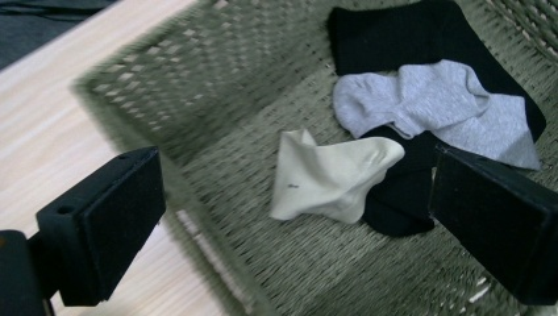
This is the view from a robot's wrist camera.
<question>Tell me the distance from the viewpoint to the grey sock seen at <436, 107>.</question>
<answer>Approx. 26.0 centimetres</answer>
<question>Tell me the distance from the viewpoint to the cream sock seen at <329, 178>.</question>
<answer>Approx. 22.2 centimetres</answer>
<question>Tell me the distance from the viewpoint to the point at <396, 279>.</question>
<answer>Approx. 25.0 centimetres</answer>
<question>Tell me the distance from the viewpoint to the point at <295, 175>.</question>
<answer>Approx. 24.1 centimetres</answer>
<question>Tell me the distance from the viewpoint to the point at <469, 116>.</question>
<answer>Approx. 25.2 centimetres</answer>
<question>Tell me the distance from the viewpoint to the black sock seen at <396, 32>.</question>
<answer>Approx. 29.5 centimetres</answer>
